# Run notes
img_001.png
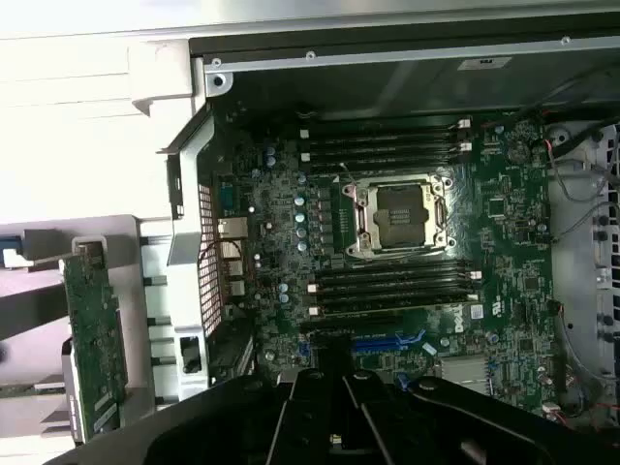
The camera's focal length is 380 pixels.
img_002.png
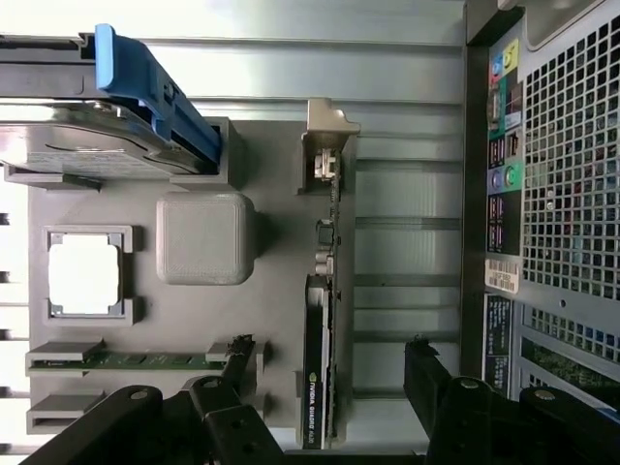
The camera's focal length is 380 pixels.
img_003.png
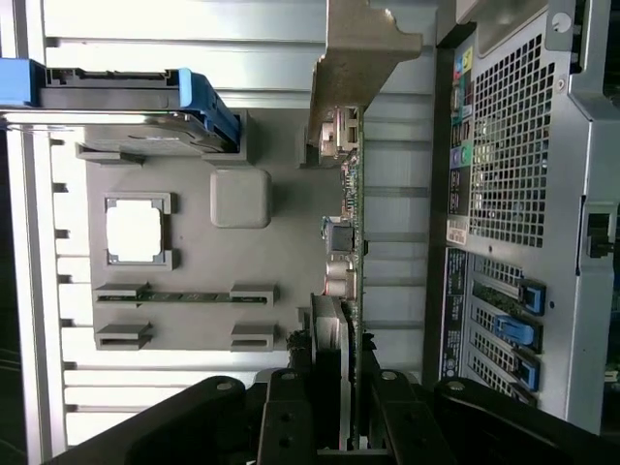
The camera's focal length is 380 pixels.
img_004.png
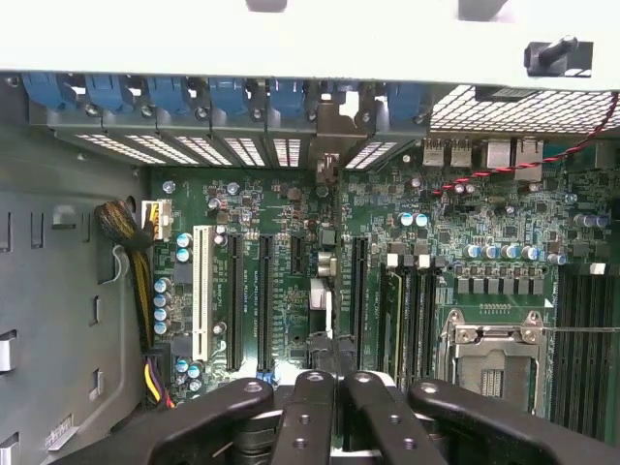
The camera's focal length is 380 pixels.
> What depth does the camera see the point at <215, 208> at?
24.6 centimeters
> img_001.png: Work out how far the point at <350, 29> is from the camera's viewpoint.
19.9 centimeters
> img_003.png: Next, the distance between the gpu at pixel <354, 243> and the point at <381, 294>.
21.2 centimeters
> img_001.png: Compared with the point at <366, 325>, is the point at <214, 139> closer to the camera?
yes
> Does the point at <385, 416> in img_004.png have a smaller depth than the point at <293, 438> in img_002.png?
yes
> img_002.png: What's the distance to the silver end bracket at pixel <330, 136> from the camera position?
14.3 centimeters
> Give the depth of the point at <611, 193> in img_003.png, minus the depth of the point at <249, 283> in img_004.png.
-8.8 centimeters
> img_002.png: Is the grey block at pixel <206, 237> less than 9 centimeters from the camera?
no
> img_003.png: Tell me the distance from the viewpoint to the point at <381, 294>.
34.0 centimeters
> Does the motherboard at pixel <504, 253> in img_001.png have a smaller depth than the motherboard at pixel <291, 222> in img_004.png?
no
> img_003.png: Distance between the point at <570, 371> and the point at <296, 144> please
23.9 centimeters
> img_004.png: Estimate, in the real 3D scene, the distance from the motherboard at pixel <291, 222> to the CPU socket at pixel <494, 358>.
16.7 centimeters
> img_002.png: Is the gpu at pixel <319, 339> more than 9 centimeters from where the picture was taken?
yes
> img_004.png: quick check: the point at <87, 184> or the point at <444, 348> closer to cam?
the point at <87, 184>
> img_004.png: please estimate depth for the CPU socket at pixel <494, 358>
25.9 centimeters
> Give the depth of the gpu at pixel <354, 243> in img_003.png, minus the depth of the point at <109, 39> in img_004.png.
3.9 centimeters
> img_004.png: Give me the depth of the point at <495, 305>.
25.9 centimeters
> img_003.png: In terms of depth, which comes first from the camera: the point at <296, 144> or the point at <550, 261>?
the point at <550, 261>
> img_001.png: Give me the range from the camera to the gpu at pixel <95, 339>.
31.0 centimeters
